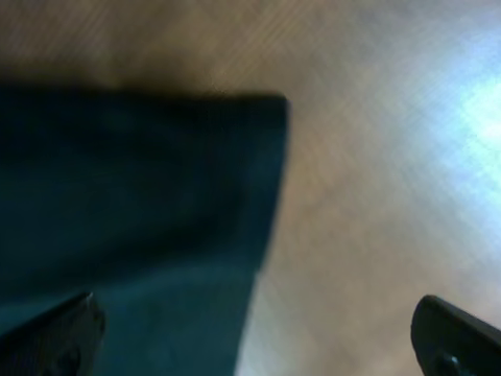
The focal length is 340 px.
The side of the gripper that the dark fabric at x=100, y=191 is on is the left.
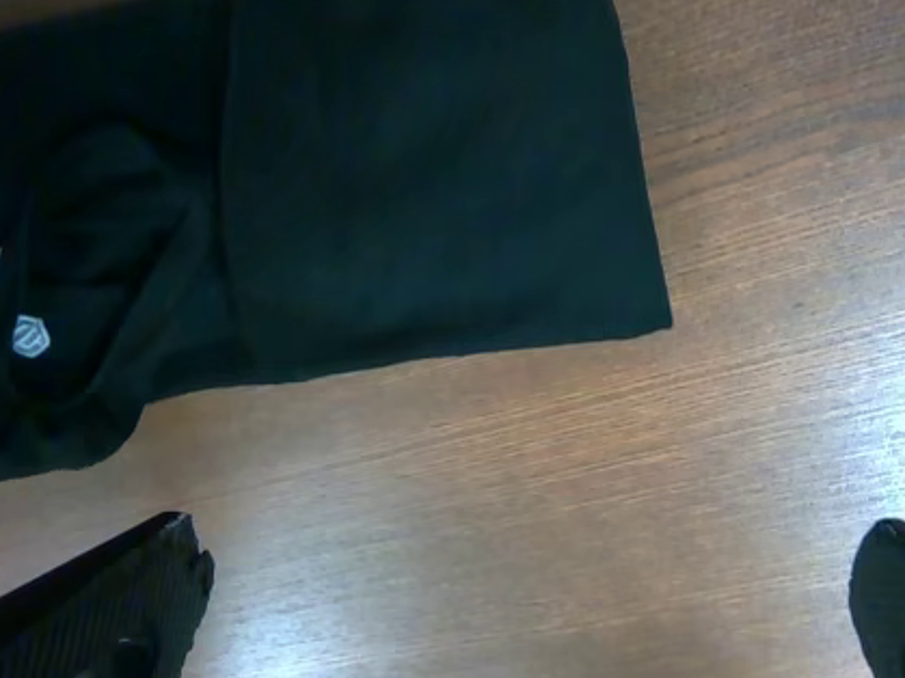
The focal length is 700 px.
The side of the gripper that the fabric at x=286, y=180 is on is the left.
